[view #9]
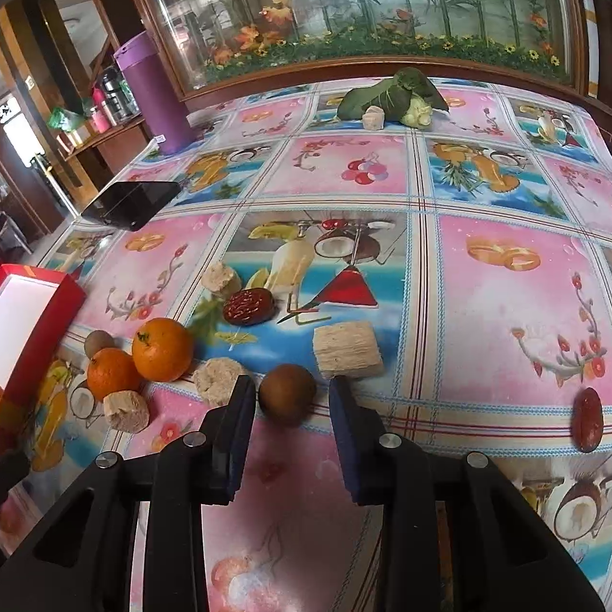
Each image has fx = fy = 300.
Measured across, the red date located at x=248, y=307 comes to 2 cm.
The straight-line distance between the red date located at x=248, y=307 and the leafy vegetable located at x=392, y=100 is 30 cm.
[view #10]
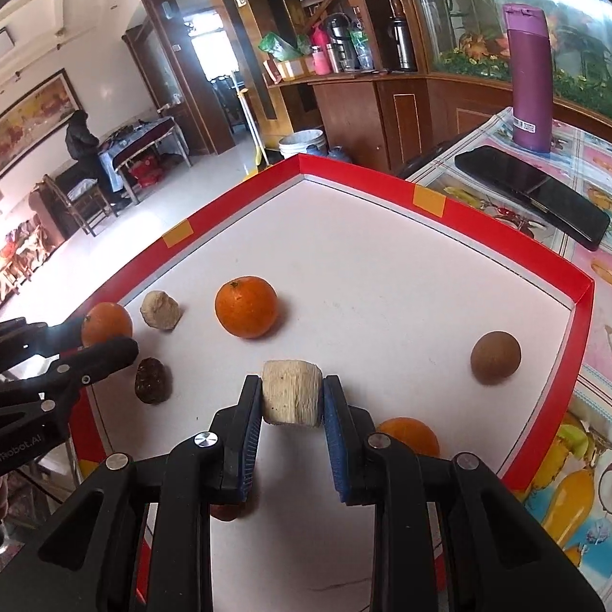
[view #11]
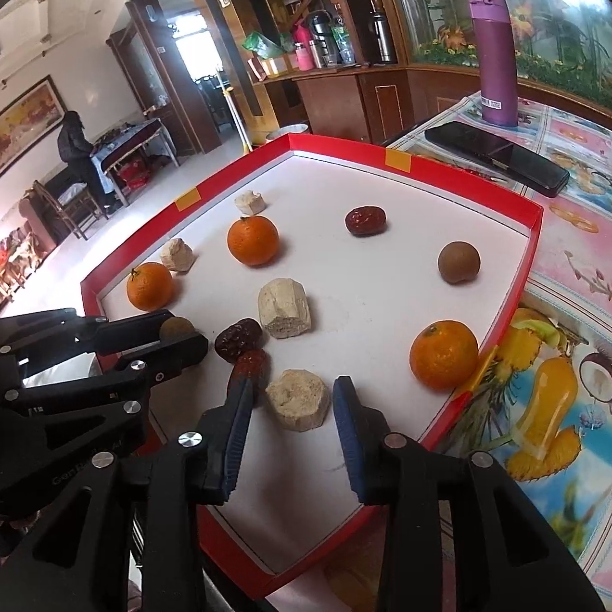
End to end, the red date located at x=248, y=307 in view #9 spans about 3 cm.
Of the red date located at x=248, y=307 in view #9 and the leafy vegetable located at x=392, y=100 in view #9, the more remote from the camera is the leafy vegetable.
